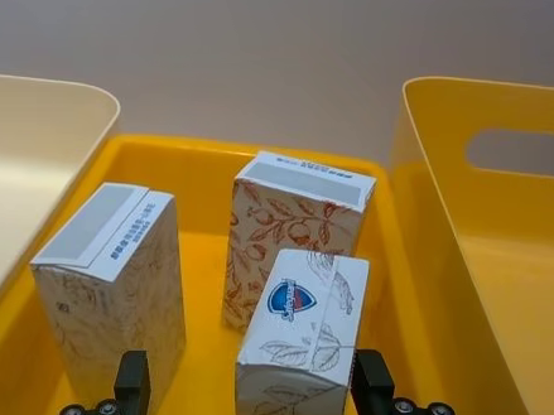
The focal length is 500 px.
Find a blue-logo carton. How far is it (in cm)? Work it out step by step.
Position in the image: (302, 344)
Endpoints: (240, 350), (351, 369)
Size in pixels = √((351 − 240)² + (369 − 350)²) = 113 px
Actual size ≈ 3.4 cm
Depth = focal length × actual size / size in pixels = 500 × 3.4 / 113 = 15.0 cm
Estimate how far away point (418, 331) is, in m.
0.21
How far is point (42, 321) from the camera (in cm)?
22.7
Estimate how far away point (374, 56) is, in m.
0.37
